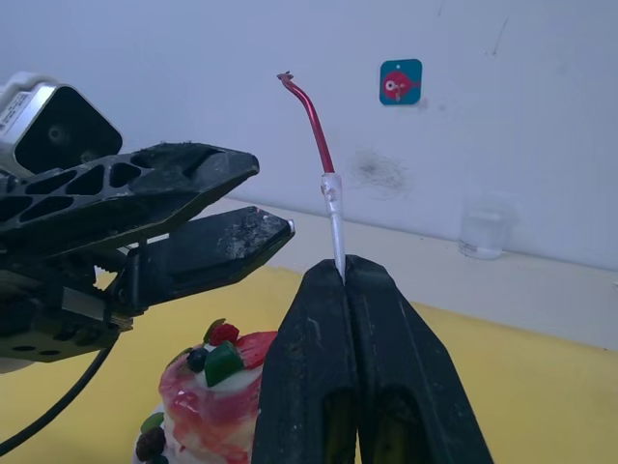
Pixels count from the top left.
Identify whichever of the cake at (208, 400) and the surface at (365, 361) lies farther from the camera.
A) the surface at (365, 361)
B) the cake at (208, 400)
B
distance camera the surface at (362, 321)
A) 14 mm
B) 69 mm
C) 41 mm
D) 24 mm
B
I need to know which of the surface at (485, 245) and the surface at (212, 168) is farther from the camera.
A) the surface at (485, 245)
B) the surface at (212, 168)
A
Can you tell me whether the surface at (90, 290) or the surface at (433, 121) is closer to the camera?
A) the surface at (90, 290)
B) the surface at (433, 121)
A
How far away does the surface at (179, 294) sit from the point where this was shot?
A) 145 mm
B) 259 mm
C) 465 mm
A
How much distance lies between the cake at (208, 400) and the surface at (212, 168), point to point?
A) 379 mm
B) 104 mm
C) 160 mm
D) 247 mm
C
